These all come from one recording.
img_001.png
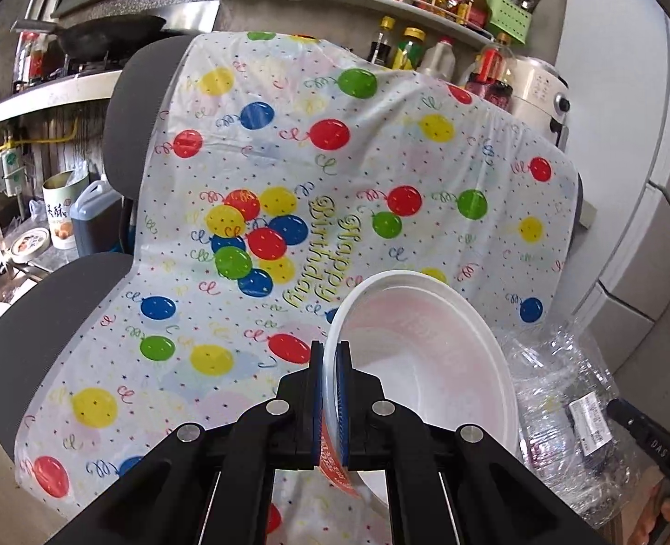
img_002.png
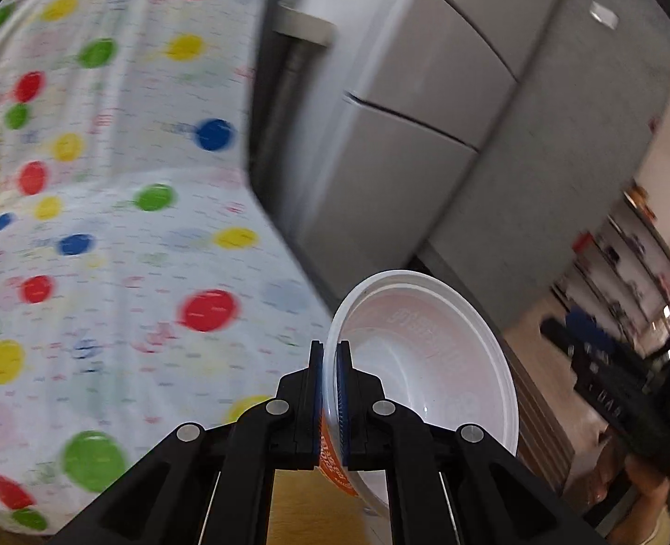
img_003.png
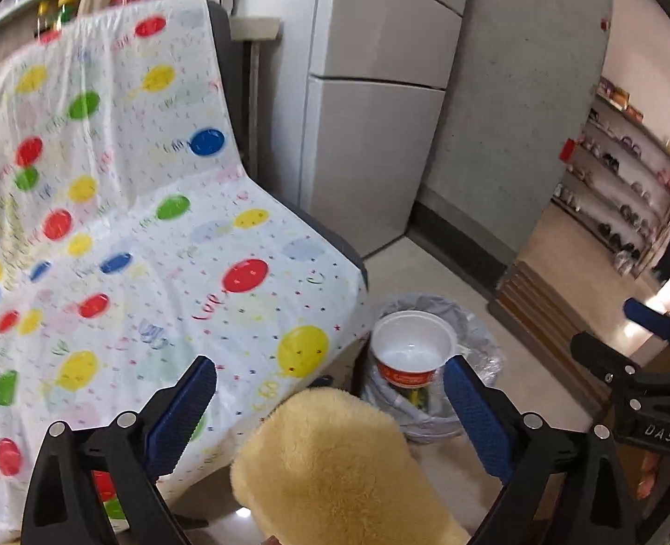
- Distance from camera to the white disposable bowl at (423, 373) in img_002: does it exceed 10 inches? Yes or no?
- no
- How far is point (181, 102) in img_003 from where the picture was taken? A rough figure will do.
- I'd say 13 inches.
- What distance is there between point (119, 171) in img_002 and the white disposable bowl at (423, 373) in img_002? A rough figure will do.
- Looks like 15 inches.
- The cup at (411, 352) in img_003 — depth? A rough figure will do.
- I'd say 19 inches.
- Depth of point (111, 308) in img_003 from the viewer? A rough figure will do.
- 9 inches.
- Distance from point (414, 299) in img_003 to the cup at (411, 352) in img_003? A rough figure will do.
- Roughly 4 inches.
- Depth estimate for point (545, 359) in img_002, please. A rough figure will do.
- Roughly 46 inches.
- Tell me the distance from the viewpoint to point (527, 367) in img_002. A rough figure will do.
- Maybe 41 inches.
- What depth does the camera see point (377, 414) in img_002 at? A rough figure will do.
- Point (377, 414) in img_002 sits about 3 inches away.
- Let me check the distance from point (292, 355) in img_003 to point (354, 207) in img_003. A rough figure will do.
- Somewhere around 24 inches.
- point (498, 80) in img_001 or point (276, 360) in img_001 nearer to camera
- I'd say point (276, 360) in img_001.
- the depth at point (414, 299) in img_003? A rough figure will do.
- About 21 inches.
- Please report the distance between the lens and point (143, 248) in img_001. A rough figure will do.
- Maybe 14 inches.
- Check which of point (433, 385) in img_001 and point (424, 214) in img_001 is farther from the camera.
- That's point (424, 214) in img_001.
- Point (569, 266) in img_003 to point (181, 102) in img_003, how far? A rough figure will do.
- The distance is about 71 inches.
